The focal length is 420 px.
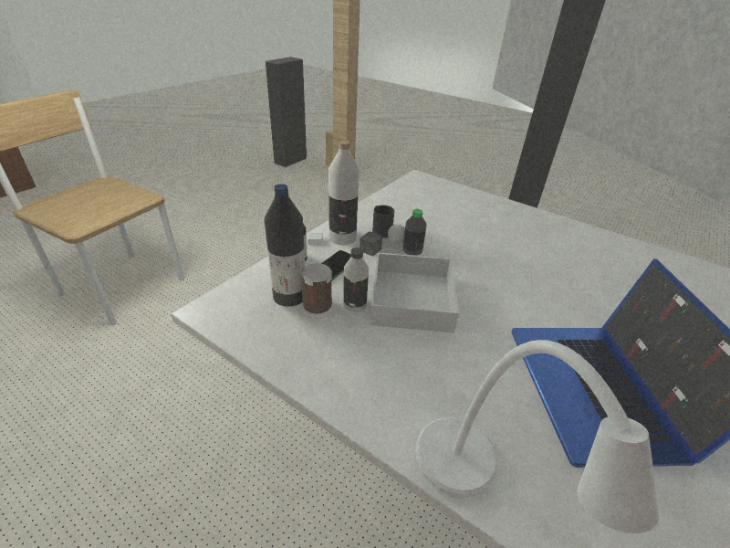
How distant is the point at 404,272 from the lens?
3.930ft

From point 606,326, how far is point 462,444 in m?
0.548

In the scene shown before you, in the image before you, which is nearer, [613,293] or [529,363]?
[529,363]

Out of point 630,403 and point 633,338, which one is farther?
point 633,338

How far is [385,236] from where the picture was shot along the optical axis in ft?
4.430

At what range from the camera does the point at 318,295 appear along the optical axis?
3.315 feet

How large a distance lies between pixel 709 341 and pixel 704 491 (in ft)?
0.866

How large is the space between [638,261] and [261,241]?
1861 millimetres

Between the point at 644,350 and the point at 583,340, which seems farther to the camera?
the point at 583,340

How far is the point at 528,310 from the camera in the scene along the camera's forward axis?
3.603 ft

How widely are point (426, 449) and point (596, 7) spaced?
2000 millimetres

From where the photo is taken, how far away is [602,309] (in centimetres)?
111.8

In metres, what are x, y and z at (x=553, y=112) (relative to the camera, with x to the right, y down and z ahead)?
(0.940, -0.803, 2.082)

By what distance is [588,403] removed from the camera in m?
0.857

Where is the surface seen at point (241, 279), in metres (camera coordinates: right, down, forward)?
(-0.340, 0.016, 1.147)

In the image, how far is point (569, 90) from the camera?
1996mm

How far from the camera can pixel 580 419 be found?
82.5 cm
